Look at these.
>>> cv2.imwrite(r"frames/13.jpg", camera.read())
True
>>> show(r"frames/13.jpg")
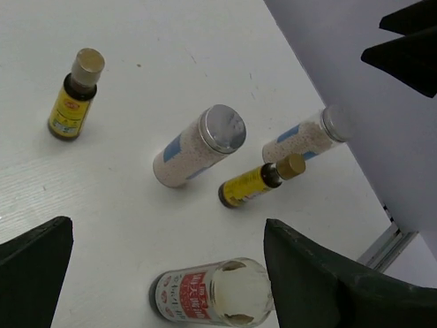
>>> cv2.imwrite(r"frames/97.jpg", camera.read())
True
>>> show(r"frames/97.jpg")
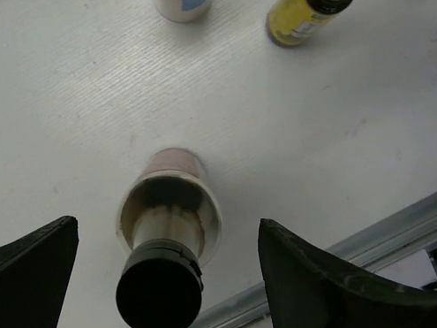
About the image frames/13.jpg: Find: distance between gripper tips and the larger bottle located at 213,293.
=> 8.0 inches
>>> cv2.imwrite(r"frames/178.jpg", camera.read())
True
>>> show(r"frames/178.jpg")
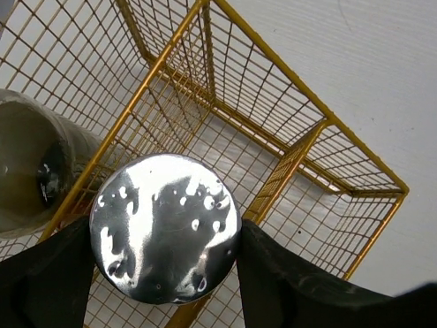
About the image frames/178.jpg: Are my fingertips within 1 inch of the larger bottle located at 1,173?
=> No
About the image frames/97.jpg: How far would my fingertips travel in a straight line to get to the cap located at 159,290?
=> 1.2 inches
